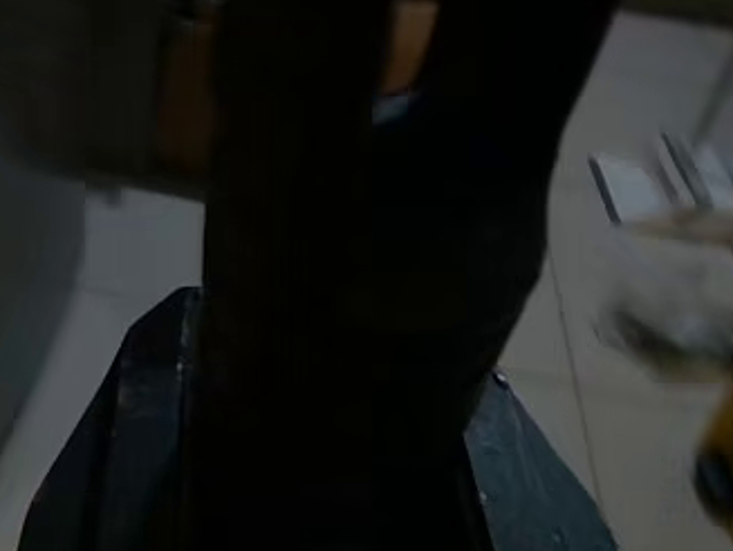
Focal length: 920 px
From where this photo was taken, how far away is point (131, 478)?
about 7.2 centimeters
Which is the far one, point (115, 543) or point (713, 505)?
point (713, 505)
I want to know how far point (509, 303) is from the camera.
about 7.0 centimeters
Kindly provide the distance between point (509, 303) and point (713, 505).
about 135.9 centimeters
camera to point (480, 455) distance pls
about 7.8 centimeters
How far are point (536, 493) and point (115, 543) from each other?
about 3.4 centimeters
